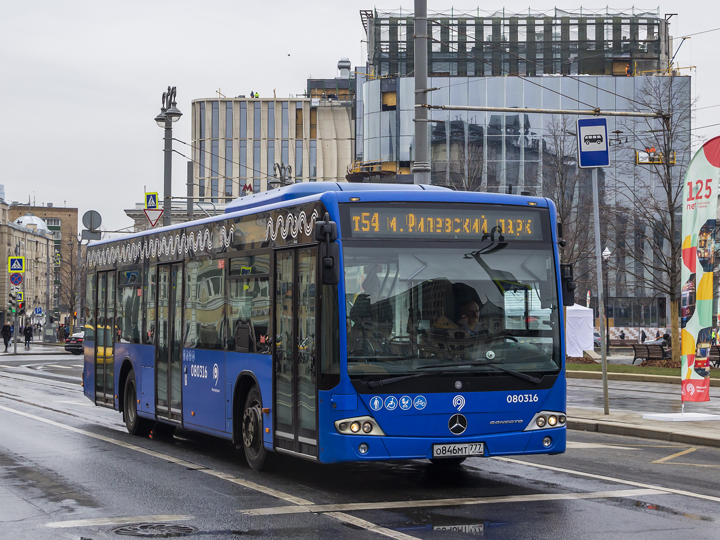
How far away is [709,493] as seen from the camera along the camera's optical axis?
9.73 m

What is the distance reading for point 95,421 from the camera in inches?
695

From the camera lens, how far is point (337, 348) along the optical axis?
367 inches

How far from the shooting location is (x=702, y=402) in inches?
818

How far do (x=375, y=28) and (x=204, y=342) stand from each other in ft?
212

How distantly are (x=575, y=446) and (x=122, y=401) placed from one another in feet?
23.4

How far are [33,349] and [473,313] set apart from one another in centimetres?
5595

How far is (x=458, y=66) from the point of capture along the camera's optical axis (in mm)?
71957

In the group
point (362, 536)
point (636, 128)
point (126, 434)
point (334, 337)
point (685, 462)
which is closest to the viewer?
point (362, 536)

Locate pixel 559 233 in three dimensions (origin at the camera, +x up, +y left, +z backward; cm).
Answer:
(38, -207, -1031)

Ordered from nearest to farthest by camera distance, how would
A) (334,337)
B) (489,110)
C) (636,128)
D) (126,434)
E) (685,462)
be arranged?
(334,337), (685,462), (126,434), (489,110), (636,128)

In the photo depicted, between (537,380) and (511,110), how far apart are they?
8.07 metres

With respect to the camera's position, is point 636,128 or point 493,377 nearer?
point 493,377

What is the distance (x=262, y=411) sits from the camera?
10792 mm

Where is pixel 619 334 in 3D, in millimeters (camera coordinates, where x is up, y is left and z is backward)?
(-4473, -17855, -68282)

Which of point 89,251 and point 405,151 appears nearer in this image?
point 89,251

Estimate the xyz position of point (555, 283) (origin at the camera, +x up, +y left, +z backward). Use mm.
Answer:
(-133, -1988, -10071)

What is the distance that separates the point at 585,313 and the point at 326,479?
31.5 metres

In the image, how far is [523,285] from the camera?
32.4 feet

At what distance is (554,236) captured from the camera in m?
10.3

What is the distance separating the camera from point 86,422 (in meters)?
17.4

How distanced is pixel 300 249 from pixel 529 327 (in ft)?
7.94

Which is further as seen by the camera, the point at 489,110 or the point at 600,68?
the point at 600,68
